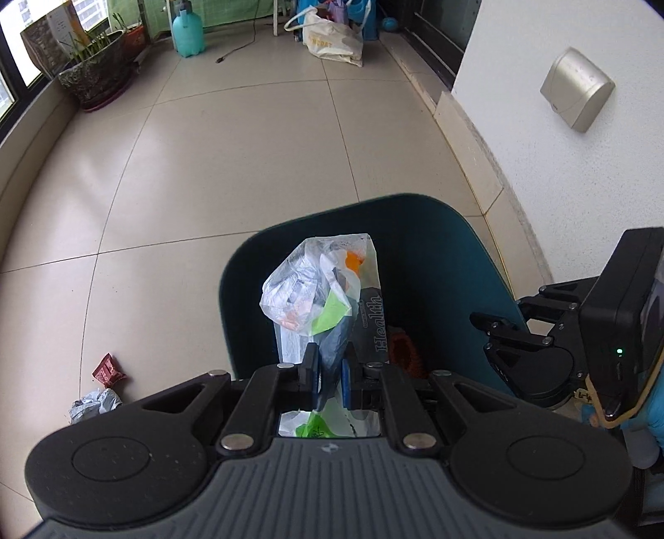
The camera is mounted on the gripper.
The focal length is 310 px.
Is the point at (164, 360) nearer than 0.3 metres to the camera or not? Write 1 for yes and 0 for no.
0
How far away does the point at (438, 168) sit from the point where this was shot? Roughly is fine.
0.65 metres
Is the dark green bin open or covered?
The dark green bin is open at the top.
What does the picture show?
A black gripper reaches over a dark green bin holding plastic packaging, on a beige tiled floor with two crumpled wrappers, potted plants and a spray bottle nearby.
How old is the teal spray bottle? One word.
Unknown
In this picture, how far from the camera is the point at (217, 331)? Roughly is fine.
0.49 metres
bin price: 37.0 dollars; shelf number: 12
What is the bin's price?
37.0 dollars
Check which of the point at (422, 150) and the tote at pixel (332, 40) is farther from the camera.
the tote at pixel (332, 40)
